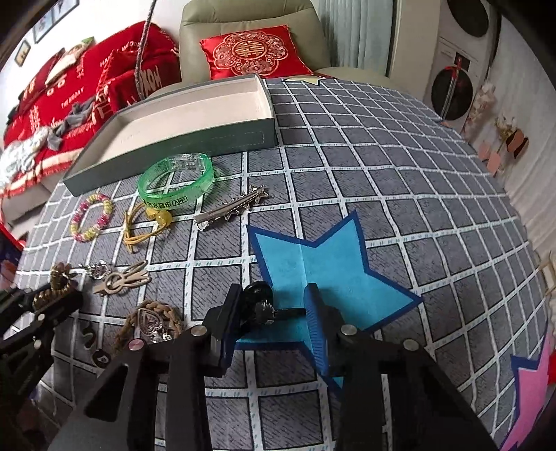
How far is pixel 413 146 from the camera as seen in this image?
0.22 metres

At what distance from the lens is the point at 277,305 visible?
126 mm

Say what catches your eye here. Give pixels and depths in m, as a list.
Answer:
- silver clip (231, 208): 0.162 m
- small black hair clip (259, 302): 0.114 m
- blue star (312, 264): 0.140 m

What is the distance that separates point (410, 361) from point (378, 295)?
2.90 inches

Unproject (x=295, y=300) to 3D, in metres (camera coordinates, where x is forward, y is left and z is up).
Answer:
(0.127, -0.014, -0.039)

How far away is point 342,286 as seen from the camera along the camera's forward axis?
131 millimetres

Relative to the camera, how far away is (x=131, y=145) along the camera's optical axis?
24.7 cm

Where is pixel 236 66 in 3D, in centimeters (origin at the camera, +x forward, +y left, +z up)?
(62.9, 13.9, 66.5)

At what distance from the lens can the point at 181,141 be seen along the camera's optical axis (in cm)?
18.6

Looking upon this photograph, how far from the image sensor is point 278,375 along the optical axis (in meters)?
0.10

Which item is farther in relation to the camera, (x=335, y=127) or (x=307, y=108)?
(x=307, y=108)

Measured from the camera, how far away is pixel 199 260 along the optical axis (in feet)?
0.47

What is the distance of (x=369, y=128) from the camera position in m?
0.24

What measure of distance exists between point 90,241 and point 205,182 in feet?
0.46

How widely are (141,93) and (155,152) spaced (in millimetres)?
713

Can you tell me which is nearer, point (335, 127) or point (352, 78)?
point (335, 127)

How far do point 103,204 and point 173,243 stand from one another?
0.392 ft

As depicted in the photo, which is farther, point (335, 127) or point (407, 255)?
point (335, 127)
